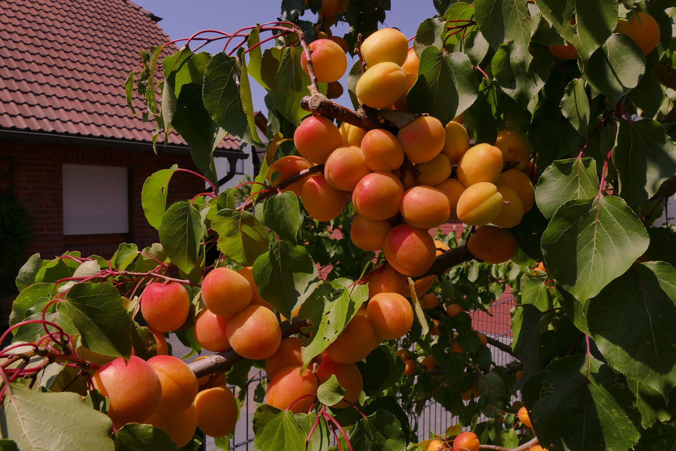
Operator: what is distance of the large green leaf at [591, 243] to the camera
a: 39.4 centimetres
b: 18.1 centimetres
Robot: a
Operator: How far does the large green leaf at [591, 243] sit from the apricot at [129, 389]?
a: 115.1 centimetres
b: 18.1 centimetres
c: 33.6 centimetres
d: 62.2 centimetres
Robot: c
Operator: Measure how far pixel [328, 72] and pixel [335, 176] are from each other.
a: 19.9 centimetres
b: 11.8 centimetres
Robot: b
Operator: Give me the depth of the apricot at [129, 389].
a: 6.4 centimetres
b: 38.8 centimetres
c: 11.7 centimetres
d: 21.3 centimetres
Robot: b
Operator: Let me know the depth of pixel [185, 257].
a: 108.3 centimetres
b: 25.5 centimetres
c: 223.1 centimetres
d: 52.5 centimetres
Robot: d
